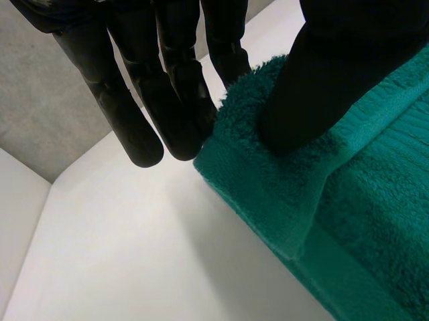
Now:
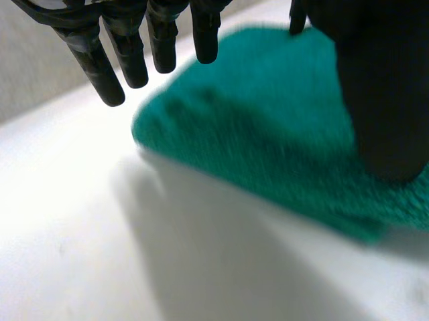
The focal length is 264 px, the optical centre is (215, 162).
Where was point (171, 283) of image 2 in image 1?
out of view
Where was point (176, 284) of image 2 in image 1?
out of view
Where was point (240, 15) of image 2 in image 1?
out of view
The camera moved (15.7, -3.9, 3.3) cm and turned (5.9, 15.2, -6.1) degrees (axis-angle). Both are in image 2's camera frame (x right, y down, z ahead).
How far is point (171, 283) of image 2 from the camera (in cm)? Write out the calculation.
Same point in image 1: out of view, so can't triangulate
Estimated depth ≈ 13.3 cm
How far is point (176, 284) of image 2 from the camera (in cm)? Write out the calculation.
Same point in image 1: out of view, so can't triangulate
Estimated depth ≈ 13.1 cm
